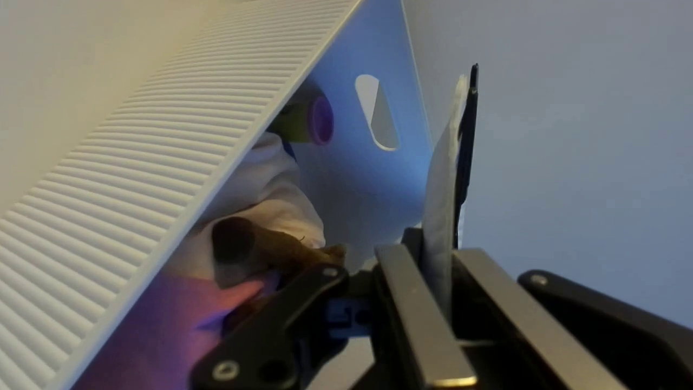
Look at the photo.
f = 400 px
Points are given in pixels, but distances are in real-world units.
The segment joining the point at (x=426, y=149) and the point at (x=570, y=260) has a length of 38.5 cm.
Going straight from the point at (x=103, y=229) to the point at (x=639, y=281) covers 73.5 cm.
From the viewpoint of this photo, the point at (x=103, y=229) is 19.5 cm away.
Of the point at (x=639, y=281) and the point at (x=548, y=318), the camera is closer to the point at (x=548, y=318).
The camera depth at the point at (x=63, y=155) is 27.1 cm.
The camera depth at the point at (x=108, y=241) is 18.8 cm.
distance from the point at (x=63, y=155) to the point at (x=548, y=318) is roughly 30.5 cm
